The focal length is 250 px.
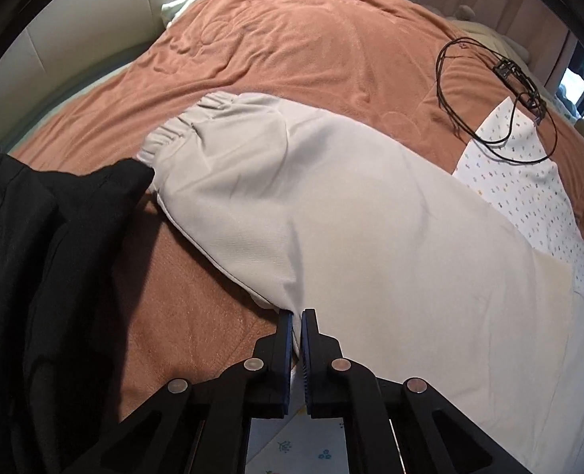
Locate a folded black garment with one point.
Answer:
(34, 263)

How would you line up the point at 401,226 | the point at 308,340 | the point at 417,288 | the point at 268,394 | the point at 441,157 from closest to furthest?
1. the point at 268,394
2. the point at 308,340
3. the point at 417,288
4. the point at 401,226
5. the point at 441,157

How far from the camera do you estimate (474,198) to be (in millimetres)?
209

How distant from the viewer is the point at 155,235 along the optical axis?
0.148 m

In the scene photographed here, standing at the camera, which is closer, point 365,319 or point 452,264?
point 365,319

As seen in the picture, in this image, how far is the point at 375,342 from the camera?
0.128 m

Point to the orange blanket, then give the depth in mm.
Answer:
[313,44], 256 mm

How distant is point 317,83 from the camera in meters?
0.262

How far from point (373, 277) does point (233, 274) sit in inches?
3.36

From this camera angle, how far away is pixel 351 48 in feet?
0.842

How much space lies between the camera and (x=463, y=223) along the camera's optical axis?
18.7cm

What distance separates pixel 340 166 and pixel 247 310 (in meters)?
0.129

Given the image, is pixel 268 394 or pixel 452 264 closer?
pixel 268 394

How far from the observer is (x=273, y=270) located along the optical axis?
134 millimetres

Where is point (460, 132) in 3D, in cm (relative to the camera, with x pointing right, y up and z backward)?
(24.0, 15.6, -26.9)

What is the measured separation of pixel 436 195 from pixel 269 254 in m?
0.166

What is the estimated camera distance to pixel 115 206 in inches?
3.92

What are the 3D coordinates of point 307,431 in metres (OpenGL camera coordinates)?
(0.008, -0.103, -0.101)

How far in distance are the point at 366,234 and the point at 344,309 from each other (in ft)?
0.179
